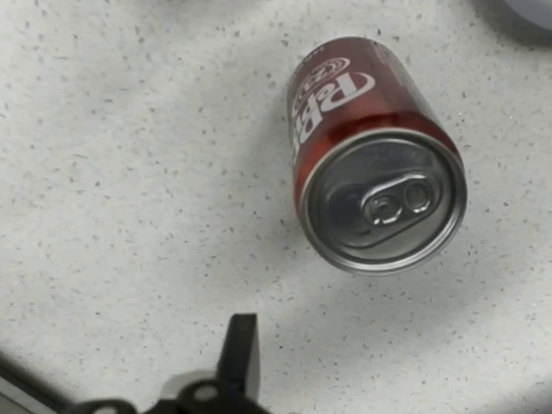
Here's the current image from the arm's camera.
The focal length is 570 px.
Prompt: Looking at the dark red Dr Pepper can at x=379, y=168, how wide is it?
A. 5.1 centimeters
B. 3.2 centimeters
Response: A

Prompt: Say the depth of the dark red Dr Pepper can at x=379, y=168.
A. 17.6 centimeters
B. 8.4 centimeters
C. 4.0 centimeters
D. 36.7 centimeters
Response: A

